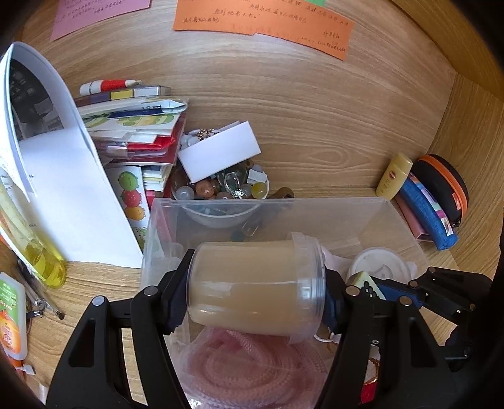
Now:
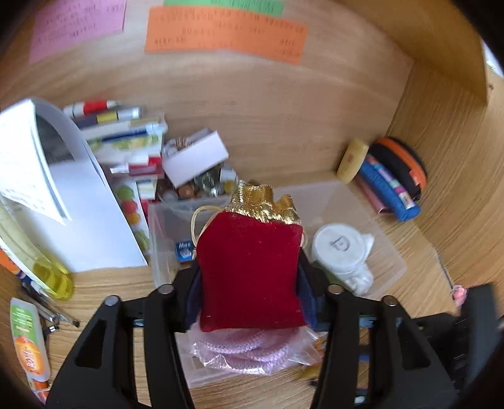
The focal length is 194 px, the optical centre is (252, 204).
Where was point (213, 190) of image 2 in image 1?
[238, 193]
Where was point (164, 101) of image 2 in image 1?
[191, 86]
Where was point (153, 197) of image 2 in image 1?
[161, 190]
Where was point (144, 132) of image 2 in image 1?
[158, 109]
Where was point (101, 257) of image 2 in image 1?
[97, 250]
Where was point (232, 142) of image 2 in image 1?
[266, 141]
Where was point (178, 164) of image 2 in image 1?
[197, 154]
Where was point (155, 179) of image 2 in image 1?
[167, 168]
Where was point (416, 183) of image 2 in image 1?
[458, 207]
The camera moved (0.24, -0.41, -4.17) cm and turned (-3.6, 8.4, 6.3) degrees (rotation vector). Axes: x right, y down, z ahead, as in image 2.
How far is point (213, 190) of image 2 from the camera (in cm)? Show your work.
Match in image 1: (238, 193)
Lens distortion: small
With the camera's turn undone = (238, 193) rotated by (3.6, -8.4, -6.3) degrees = (207, 184)
Parallax in x = 207 − 213 = -6 px, too small to triangulate
Depth ≈ 22.7 cm
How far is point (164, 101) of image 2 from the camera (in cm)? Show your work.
Match in image 1: (191, 86)
Lens distortion: too large to triangulate
Depth ≈ 20.1 cm
